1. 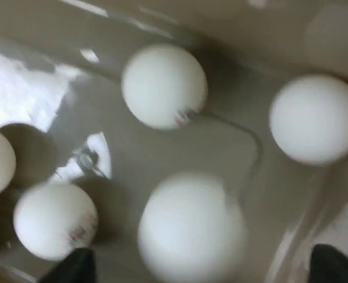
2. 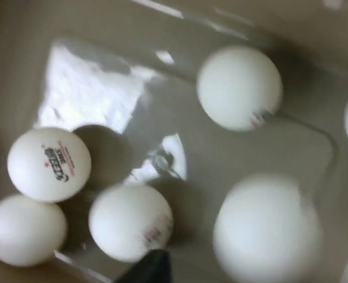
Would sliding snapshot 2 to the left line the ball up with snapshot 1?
yes

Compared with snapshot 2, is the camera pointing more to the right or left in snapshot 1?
right

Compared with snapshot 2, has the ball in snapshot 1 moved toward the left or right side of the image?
left

